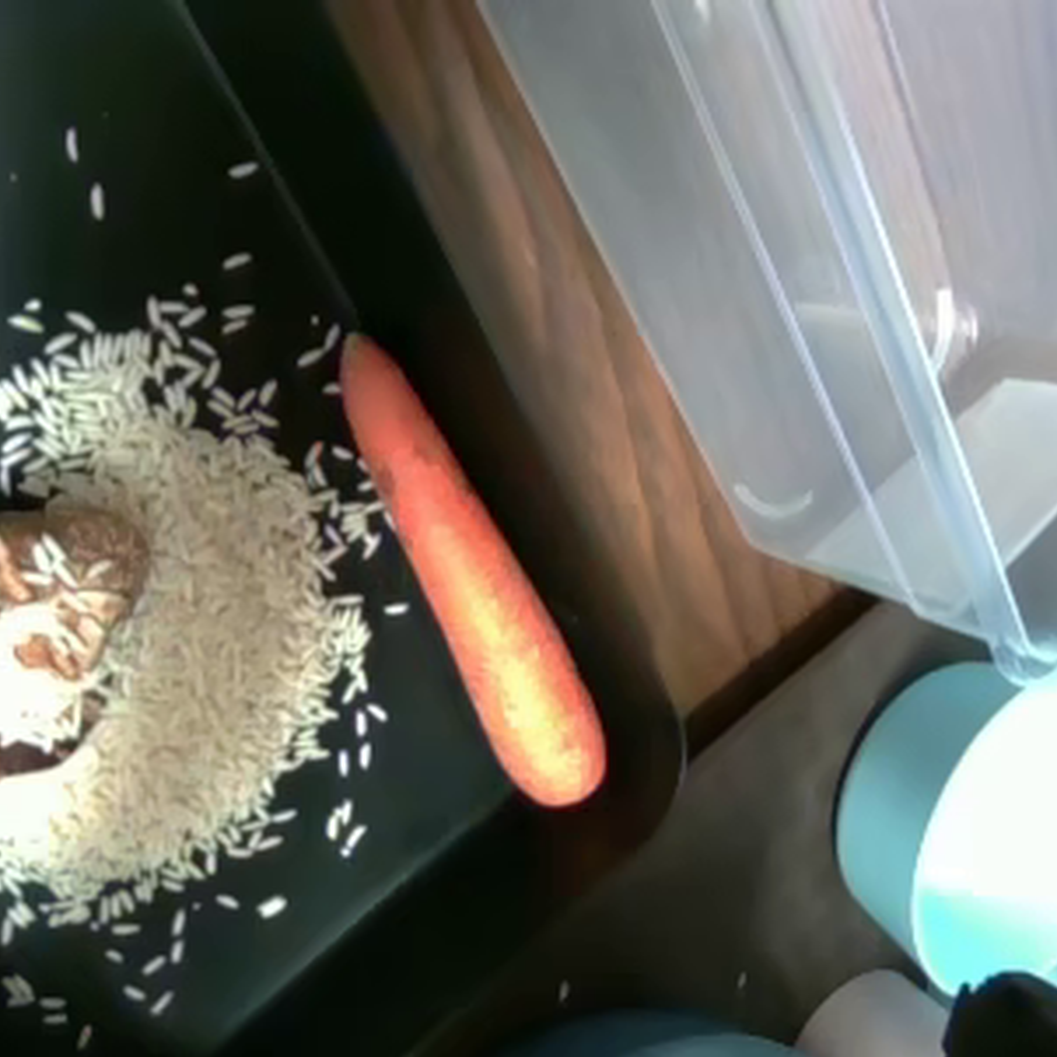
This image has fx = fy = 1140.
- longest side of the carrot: 13 centimeters
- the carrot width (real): 2 centimeters
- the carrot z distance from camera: 29 centimeters
